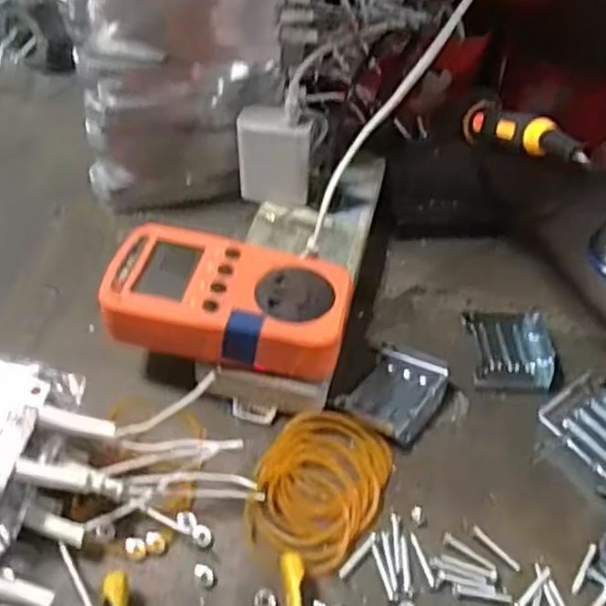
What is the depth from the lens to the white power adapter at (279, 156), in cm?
45.2
